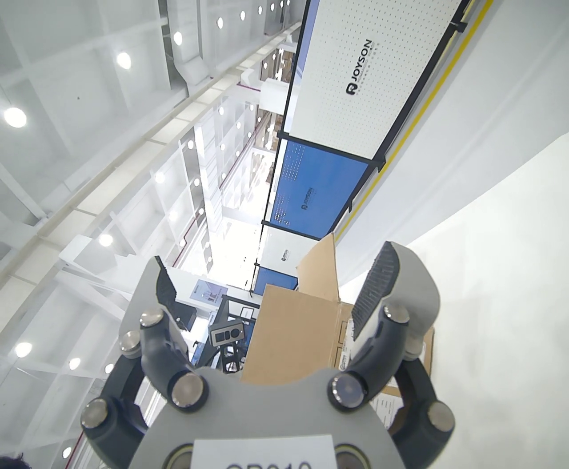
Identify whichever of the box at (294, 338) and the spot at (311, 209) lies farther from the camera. The spot at (311, 209) is further away.
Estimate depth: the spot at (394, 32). 144 centimeters from the camera.
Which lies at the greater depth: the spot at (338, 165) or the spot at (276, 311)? The spot at (338, 165) sits farther back.
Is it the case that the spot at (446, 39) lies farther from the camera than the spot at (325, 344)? Yes
